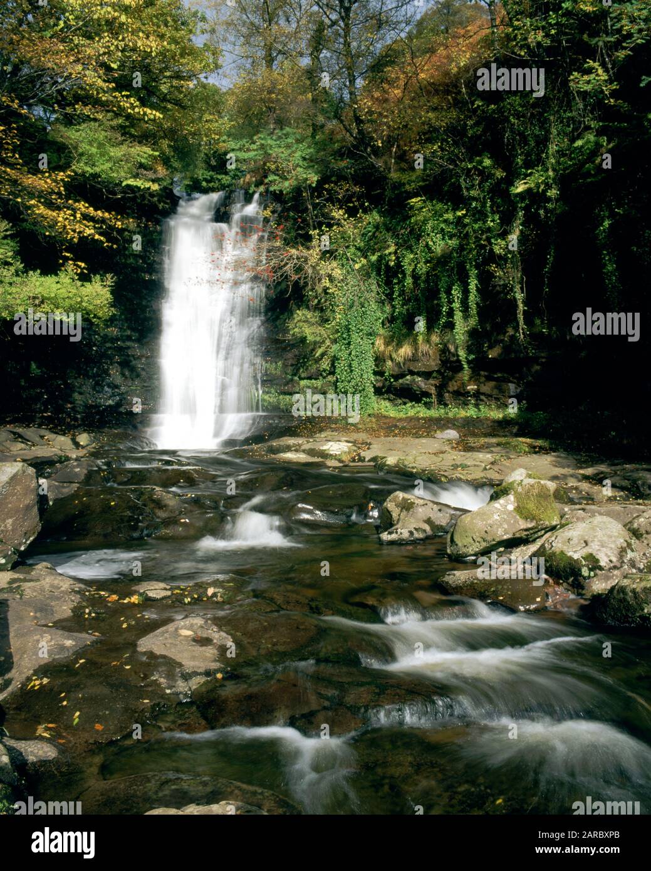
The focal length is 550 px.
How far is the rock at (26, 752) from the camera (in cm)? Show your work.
Endpoints: (0, 745), (58, 750)
Actual span: about 39.7 cm
Span in the image = sqrt((58 - 0)^2 + (750 - 745)^2) = 58 px
Distance = focal length * actual span / span in the image = 550 * 39.7 / 58 = 376.5 cm
